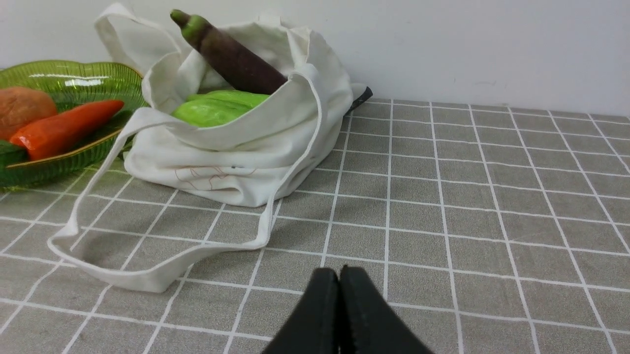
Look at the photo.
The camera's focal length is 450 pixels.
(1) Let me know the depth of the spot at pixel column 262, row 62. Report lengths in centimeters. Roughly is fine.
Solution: about 46 centimeters
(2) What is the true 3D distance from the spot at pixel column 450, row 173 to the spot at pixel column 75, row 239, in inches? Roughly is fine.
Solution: about 13 inches
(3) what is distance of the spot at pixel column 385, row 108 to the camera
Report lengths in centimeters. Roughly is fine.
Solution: about 54 centimeters
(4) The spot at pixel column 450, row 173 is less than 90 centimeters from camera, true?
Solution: yes
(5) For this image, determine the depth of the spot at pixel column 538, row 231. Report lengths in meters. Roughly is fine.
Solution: about 0.37 meters
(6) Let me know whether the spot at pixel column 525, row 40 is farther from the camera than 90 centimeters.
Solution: no
